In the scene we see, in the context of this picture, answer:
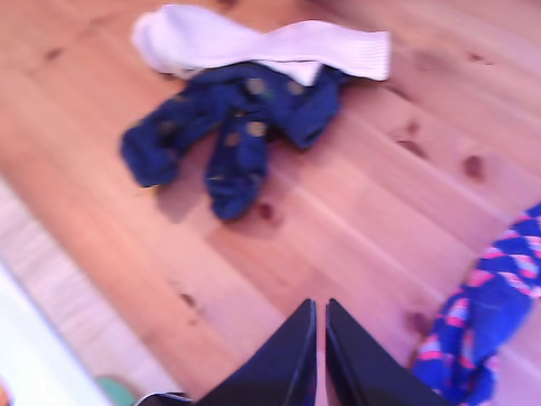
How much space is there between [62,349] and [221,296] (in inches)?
4.76

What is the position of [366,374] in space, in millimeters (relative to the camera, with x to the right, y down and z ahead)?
(17, 31, 90)

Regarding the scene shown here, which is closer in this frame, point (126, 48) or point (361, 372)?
point (361, 372)

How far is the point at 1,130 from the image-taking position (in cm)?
53.9

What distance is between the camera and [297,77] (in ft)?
1.537

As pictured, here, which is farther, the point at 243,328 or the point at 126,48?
the point at 126,48

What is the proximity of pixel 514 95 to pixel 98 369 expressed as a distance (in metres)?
0.431

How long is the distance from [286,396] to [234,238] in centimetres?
34.6

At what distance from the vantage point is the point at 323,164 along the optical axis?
1.502ft

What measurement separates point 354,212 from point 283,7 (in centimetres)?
28.8

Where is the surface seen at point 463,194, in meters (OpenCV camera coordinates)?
(0.163, -0.007, 0.419)

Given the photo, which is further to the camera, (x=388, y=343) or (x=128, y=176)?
(x=128, y=176)

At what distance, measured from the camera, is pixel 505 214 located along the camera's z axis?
1.321 ft

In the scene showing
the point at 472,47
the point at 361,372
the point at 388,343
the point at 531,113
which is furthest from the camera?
the point at 472,47

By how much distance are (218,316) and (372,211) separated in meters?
0.152

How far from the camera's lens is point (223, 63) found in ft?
1.555

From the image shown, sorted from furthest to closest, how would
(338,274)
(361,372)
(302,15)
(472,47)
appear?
(302,15) → (472,47) → (338,274) → (361,372)

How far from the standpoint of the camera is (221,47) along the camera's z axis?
478 millimetres

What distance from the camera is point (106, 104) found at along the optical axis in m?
0.538

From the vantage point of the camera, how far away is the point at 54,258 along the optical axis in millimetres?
446

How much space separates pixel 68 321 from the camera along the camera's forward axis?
1.350 ft

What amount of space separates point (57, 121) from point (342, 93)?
0.946 feet

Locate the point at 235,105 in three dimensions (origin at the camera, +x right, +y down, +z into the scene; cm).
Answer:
(-3.1, -8.6, 45.5)
